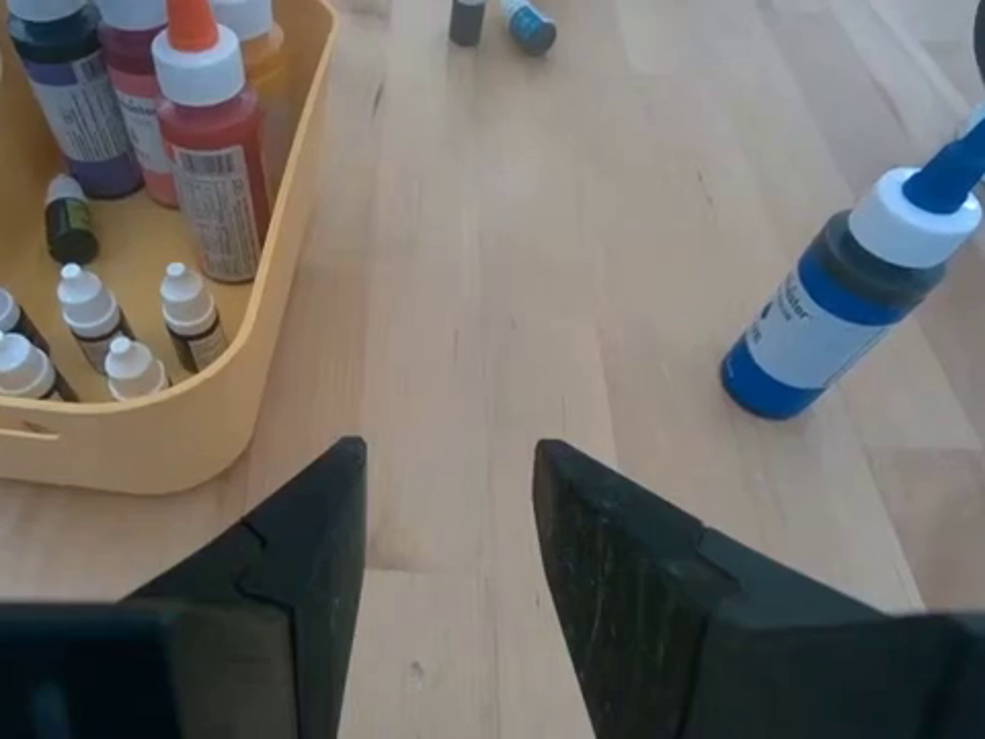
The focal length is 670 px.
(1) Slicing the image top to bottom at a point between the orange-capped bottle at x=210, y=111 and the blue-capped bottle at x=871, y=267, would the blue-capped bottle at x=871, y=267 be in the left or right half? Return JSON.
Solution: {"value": "right"}
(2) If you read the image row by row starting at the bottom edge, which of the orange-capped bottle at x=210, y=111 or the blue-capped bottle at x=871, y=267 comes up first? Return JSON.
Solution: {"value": "the blue-capped bottle"}
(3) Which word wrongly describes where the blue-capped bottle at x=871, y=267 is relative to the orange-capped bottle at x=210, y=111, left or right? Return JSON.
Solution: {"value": "left"}
